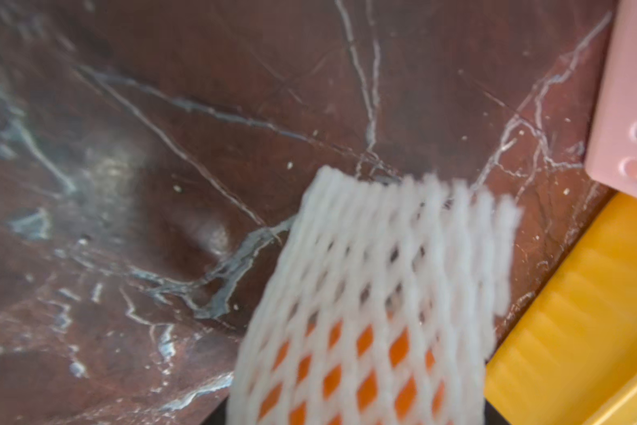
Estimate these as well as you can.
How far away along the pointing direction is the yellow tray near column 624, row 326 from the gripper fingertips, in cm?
4.2 cm ahead.
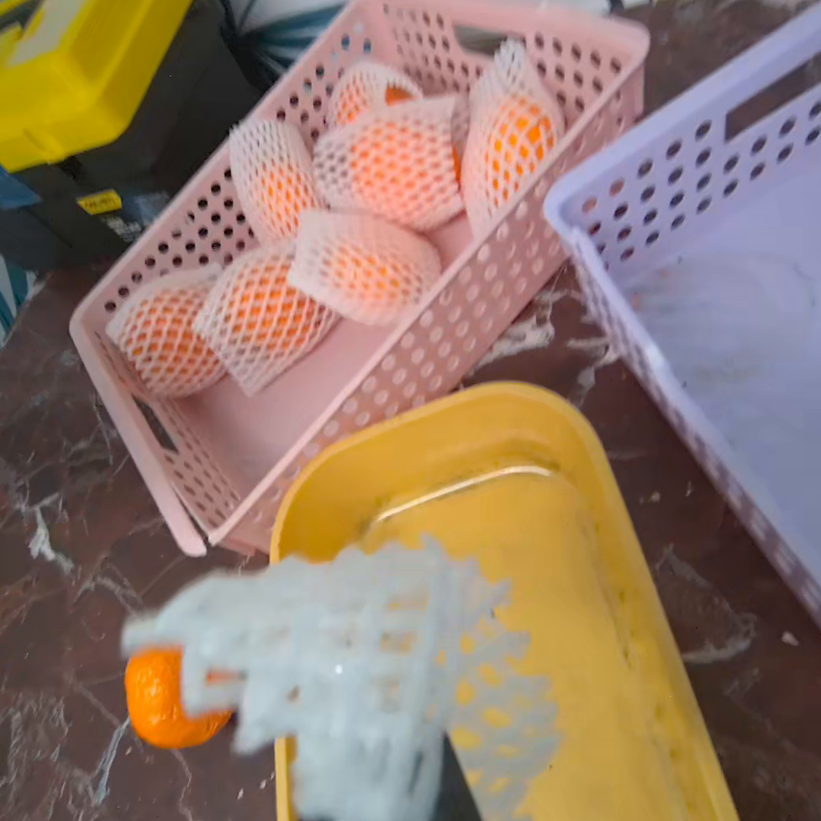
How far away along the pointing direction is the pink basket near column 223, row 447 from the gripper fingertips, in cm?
30.6 cm ahead.
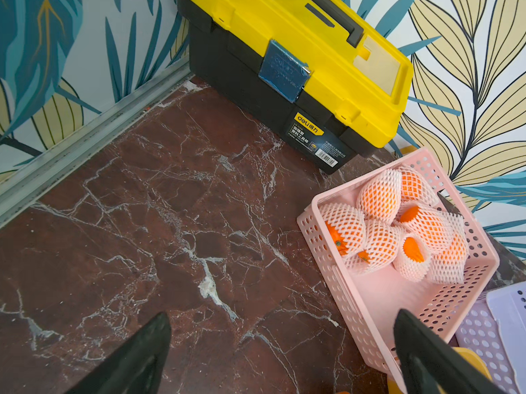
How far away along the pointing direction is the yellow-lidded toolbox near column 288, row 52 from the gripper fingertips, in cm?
28.3 cm ahead.
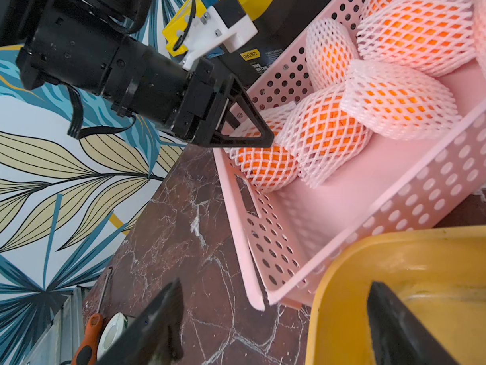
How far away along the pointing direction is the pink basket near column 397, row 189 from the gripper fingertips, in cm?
6.9 cm ahead.
